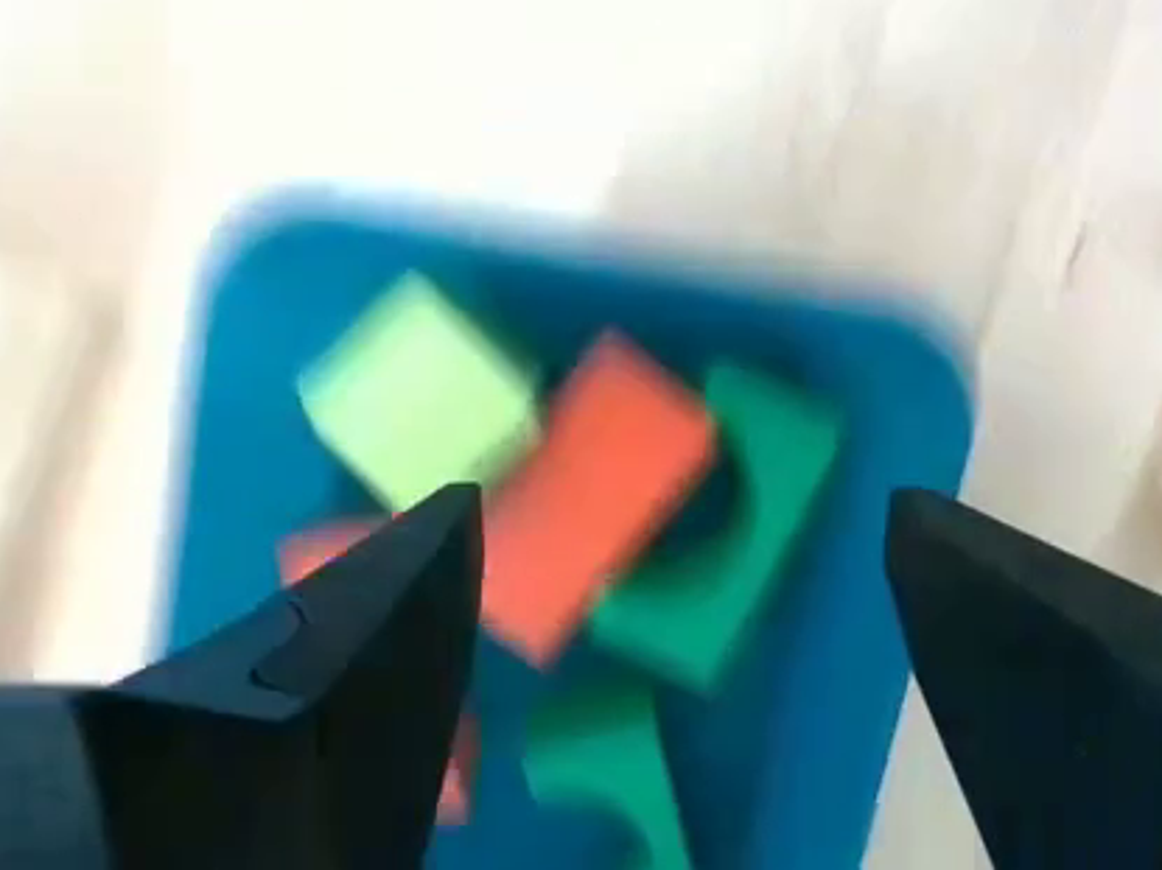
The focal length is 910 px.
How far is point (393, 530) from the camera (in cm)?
9.1
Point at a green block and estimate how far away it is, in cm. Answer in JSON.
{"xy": [418, 398], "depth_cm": 14.7}
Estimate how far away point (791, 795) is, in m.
0.19
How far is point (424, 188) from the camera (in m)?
0.21
